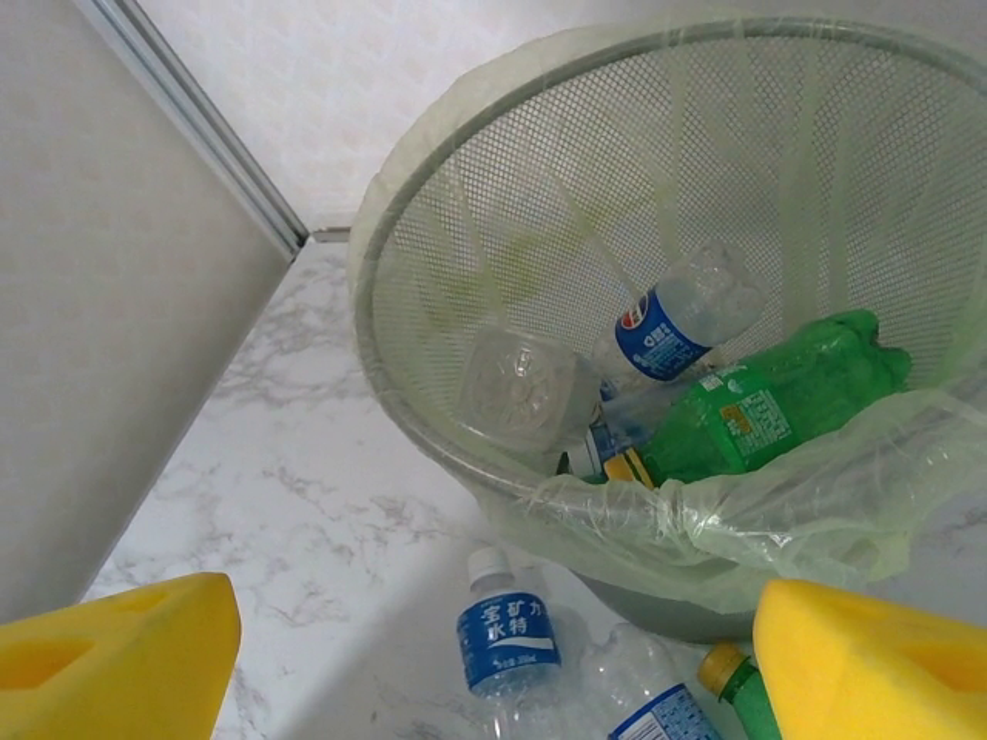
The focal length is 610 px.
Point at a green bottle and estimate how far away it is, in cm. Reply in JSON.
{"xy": [790, 393], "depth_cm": 30.9}
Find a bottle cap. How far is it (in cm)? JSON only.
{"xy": [725, 659], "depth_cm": 34.9}
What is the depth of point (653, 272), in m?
0.421
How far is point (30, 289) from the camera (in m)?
0.597
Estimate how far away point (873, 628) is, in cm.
7.3
